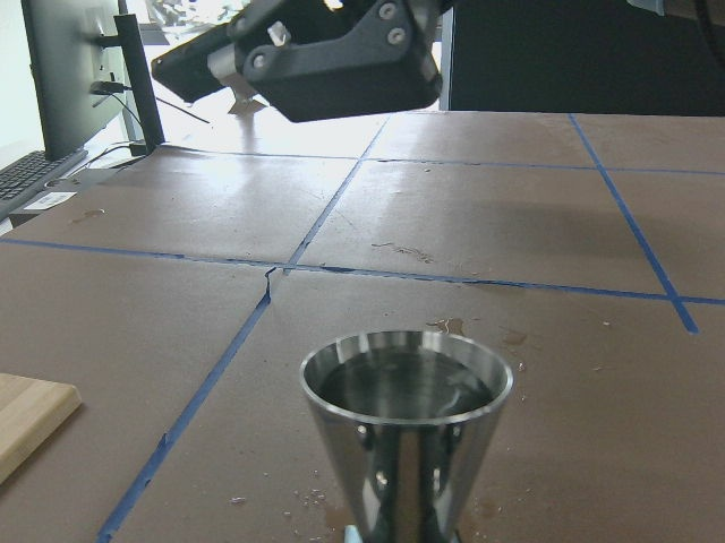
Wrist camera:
Q: Are the camera and the spot at (x=322, y=163) separated by more than 40 cm?
A: No
B: Yes
A: B
Q: Are the camera and the spot at (x=628, y=284) separated by more than 100 cm?
A: No
B: Yes
A: A
Q: Are the camera and the spot at (x=199, y=86) separated by more than 10 cm?
A: No
B: Yes
A: B
